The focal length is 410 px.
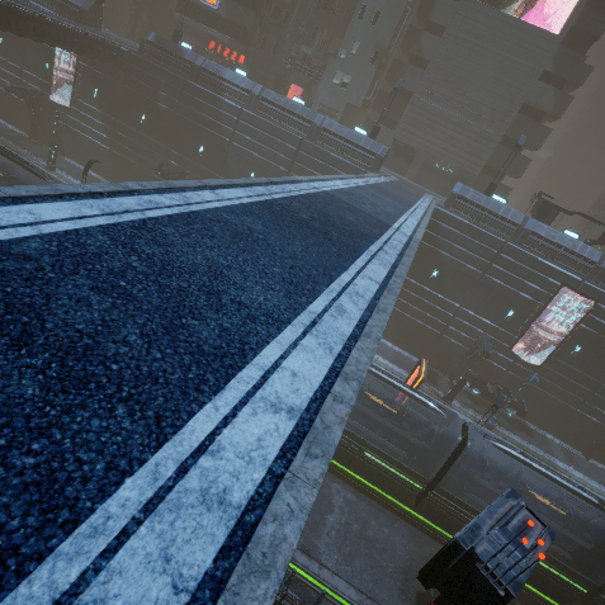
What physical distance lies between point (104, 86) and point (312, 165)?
21918mm

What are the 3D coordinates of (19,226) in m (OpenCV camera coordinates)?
(-3.12, -0.83, 4.40)

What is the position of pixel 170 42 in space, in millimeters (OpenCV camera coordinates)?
(-11625, -22751, 36092)

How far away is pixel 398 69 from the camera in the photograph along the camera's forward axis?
140 ft

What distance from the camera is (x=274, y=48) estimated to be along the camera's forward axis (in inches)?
1760

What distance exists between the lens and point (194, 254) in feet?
18.7

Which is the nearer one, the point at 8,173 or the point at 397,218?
the point at 397,218

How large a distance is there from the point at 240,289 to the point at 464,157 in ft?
135

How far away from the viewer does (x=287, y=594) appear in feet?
42.2

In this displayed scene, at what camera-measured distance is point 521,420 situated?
34383 millimetres

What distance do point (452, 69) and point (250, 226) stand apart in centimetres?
3975

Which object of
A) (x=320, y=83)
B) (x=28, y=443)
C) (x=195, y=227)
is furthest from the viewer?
(x=320, y=83)

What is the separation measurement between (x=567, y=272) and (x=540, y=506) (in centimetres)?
1867

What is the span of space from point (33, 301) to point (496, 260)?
33.4m

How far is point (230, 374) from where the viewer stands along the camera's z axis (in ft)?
12.4

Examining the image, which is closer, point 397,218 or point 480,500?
point 397,218

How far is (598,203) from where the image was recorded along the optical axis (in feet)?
211

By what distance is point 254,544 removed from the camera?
2440 millimetres

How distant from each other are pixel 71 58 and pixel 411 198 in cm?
3529

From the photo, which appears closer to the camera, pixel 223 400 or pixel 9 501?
pixel 9 501

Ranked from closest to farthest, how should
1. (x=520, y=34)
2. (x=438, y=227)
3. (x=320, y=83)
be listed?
(x=438, y=227)
(x=520, y=34)
(x=320, y=83)

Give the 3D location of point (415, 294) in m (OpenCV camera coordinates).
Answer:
(9.48, -0.58, 34.60)

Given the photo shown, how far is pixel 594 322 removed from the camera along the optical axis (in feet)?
101
